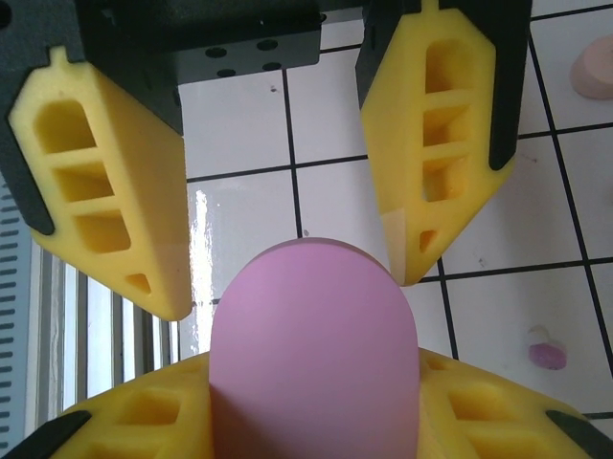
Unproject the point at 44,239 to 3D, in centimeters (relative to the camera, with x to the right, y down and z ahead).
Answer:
(-5.8, 0.1, 8.4)

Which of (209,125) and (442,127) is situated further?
(209,125)

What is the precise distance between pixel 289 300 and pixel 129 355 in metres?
0.265

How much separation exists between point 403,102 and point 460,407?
0.060 meters

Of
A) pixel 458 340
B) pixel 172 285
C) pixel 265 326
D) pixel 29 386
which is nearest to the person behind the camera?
pixel 265 326

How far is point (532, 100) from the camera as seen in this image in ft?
0.954

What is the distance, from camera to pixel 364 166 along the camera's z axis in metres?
0.295

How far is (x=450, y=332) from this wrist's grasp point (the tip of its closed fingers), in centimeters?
20.1

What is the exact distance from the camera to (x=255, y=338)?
0.070m

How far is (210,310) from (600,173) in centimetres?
30.6

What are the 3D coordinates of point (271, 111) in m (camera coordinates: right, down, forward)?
(-0.029, -0.101, 0.313)

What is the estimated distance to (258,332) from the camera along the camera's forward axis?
0.070 metres

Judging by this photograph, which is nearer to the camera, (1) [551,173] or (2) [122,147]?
(2) [122,147]

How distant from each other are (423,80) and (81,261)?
85 millimetres

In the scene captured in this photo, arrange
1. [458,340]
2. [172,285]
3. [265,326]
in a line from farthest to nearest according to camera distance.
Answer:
[458,340] → [172,285] → [265,326]

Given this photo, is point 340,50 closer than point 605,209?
No

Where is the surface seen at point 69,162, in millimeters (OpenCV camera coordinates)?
(-49, -15, 77)

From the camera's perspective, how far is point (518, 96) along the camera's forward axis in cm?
8.0

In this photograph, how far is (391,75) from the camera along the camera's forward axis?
84 millimetres

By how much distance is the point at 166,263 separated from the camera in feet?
0.304

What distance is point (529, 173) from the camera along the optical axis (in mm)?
280

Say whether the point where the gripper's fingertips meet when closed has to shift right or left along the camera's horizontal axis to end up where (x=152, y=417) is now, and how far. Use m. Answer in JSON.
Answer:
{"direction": "left", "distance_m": 0.029}

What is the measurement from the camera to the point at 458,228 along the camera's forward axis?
0.089 m

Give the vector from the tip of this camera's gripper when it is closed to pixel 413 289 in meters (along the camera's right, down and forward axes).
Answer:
(0.075, 0.006, 0.180)

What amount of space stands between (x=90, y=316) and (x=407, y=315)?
29.9cm

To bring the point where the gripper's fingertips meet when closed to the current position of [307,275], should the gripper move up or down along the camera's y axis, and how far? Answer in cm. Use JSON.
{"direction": "up", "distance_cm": 2.7}

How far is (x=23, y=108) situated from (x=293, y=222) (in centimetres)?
22.5
